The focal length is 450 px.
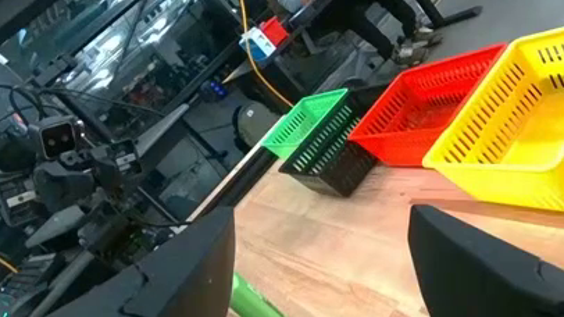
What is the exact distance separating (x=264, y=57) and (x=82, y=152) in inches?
85.25

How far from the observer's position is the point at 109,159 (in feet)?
1.828

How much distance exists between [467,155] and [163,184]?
11.999 ft

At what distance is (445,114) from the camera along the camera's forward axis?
19.41 inches

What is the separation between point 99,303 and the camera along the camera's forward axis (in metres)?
0.061

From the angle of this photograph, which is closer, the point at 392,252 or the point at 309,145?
the point at 392,252

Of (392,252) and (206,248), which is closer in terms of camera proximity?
(206,248)

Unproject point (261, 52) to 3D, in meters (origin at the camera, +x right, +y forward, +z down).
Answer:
(-0.118, 2.662, -0.634)

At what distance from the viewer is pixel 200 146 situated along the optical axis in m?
3.923

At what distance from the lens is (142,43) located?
347.0 centimetres

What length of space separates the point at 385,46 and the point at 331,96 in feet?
10.264

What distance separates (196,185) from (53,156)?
339.2cm

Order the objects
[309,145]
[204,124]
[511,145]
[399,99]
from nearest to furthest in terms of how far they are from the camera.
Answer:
[511,145], [399,99], [309,145], [204,124]

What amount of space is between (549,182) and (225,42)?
359.3 centimetres

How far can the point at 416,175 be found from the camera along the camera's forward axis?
45.2 centimetres

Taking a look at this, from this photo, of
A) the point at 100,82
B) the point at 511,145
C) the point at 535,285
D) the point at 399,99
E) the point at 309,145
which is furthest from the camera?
the point at 100,82

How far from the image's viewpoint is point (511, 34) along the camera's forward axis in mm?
2530

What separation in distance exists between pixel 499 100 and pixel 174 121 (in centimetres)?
106.4

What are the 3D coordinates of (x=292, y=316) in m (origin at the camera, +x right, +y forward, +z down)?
(0.010, 0.422, 0.147)

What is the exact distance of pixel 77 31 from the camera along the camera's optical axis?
3310 mm

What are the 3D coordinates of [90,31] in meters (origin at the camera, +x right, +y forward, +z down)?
(-1.427, 3.331, -0.952)

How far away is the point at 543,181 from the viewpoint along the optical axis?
0.896ft

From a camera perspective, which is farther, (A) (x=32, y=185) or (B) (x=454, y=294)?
(A) (x=32, y=185)
